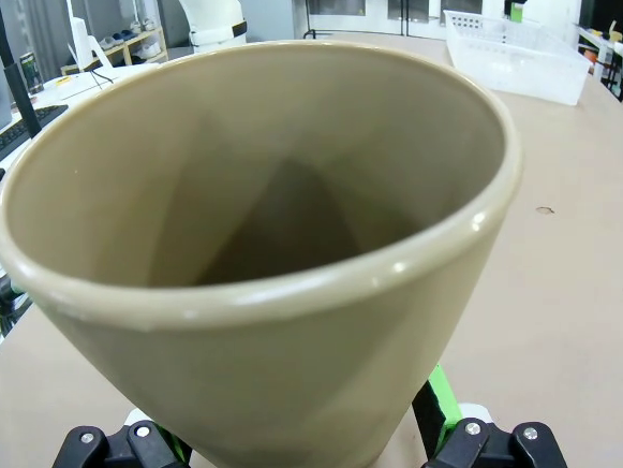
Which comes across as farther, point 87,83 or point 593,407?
point 87,83

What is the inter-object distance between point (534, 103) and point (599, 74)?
2392 mm

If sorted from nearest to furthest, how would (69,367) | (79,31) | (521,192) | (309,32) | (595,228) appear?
(69,367), (595,228), (521,192), (79,31), (309,32)

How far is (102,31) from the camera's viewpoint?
2.539 metres

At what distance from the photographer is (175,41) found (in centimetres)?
411.8

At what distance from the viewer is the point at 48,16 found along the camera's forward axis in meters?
2.104

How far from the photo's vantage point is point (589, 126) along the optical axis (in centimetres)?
41.1

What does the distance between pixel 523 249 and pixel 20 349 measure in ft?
1.170

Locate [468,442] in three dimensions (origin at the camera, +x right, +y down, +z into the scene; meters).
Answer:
(0.039, 0.051, 0.081)

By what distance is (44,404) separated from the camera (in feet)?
0.570

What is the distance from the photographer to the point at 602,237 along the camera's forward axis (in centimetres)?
25.2

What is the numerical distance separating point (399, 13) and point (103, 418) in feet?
12.854

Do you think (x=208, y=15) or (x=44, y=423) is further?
(x=208, y=15)

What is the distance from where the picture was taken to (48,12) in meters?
2.093

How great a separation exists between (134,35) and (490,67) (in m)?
2.997

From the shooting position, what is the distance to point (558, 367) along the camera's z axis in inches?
6.95

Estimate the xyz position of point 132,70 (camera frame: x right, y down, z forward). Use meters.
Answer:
(-0.524, -0.487, 0.996)
